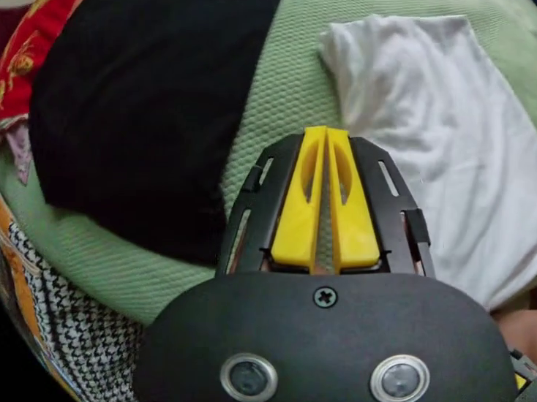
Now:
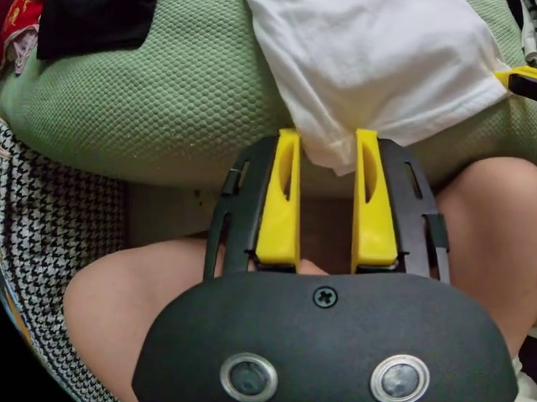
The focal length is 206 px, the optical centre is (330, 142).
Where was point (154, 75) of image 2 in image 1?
hidden
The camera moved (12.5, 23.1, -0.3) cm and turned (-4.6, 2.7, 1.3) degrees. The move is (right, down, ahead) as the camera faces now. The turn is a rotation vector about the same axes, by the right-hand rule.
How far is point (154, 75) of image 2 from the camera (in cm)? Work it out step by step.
In image 1: hidden, so can't triangulate
Depth by eye ≈ 17.2 cm
